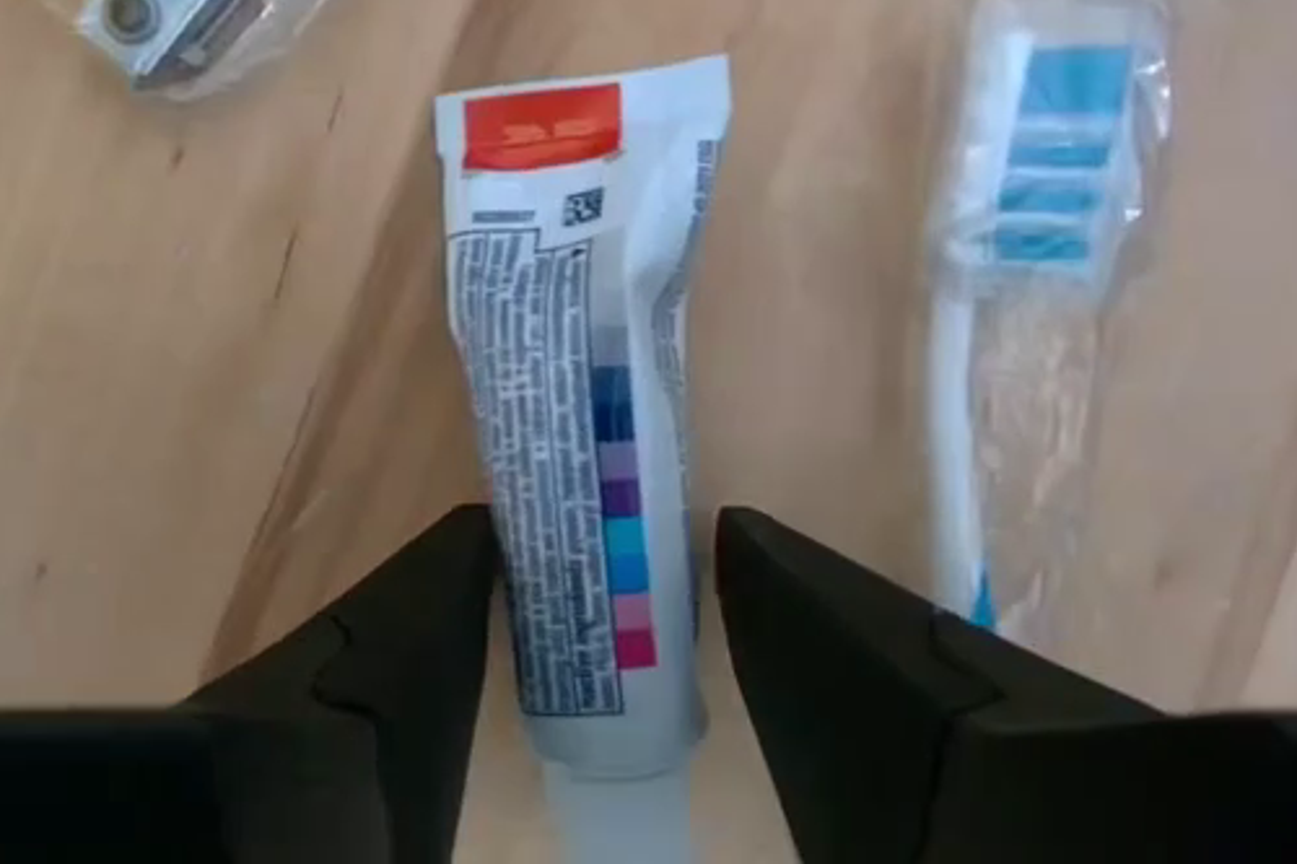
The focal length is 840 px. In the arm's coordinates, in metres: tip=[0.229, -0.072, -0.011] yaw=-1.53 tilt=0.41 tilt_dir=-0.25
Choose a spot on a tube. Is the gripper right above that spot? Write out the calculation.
Tube: pixel (574, 398)
Going straight down, the gripper lands at: (608, 551)
Error right in the picture ~ -0.007 m
Error up in the picture ~ 0.018 m
Picture right, in the arm's axes = (cos(yaw), sin(yaw)) = (cos(-1.53), sin(-1.53)) = (0.041, -0.999)
Picture up, in the arm's axes = (-sin(yaw), cos(yaw)) = (0.999, 0.041)
Move = error right * picture right + error up * picture up = -0.007 * (0.041, -0.999) + 0.018 * (0.999, 0.041) = (0.018, 0.008) m
Target = tip + move = (0.229, -0.072) + (0.018, 0.008) = (0.247, -0.064) m
Distance to move = sqrt(0.018**2 + 0.008**2) = 0.01970 m
Lined up (within 0.02 m)? 0.01970 < 0.02, so yes
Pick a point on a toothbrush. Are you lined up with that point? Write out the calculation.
Toothbrush: pixel (1057, 164)
Going straight down, the gripper lands at: (608, 551)
Error right in the picture ~ 0.054 m
Error up in the picture ~ 0.048 m
Picture right, in the arm's axes = (cos(yaw), sin(yaw)) = (cos(-1.53), sin(-1.53)) = (0.041, -0.999)
Picture up, in the arm's axes = (-sin(yaw), cos(yaw)) = (0.999, 0.041)
Move = error right * picture right + error up * picture up = 0.054 * (0.041, -0.999) + 0.048 * (0.999, 0.041) = (0.050, -0.052) m
Target = tip + move = (0.229, -0.072) + (0.050, -0.052) = (0.279, -0.124) m
Distance to move = sqrt(0.050**2 + (-0.052)**2) = 0.072 m
Lined up (within 0.02 m)? 0.072 >= 0.02, so no
